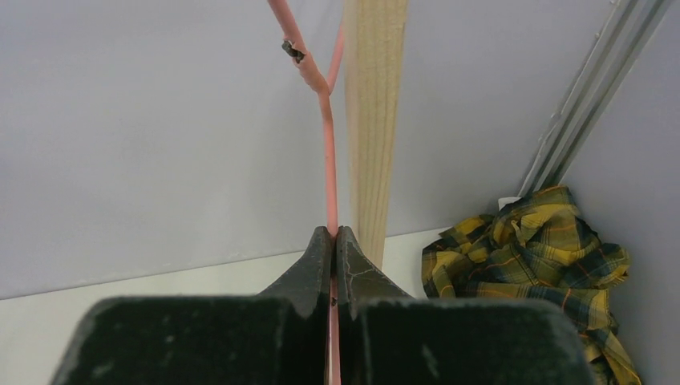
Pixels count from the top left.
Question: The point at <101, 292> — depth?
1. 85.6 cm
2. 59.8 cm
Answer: 2

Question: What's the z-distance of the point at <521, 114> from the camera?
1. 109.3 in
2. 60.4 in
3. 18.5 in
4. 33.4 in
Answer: 3

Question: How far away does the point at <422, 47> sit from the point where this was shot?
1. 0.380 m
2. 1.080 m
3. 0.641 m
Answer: 1

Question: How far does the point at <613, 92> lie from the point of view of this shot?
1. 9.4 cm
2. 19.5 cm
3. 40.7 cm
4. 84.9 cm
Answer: 3

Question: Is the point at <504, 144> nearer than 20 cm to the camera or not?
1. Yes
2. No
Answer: 2

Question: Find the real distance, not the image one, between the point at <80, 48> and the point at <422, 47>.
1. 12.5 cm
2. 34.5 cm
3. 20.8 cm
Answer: 2

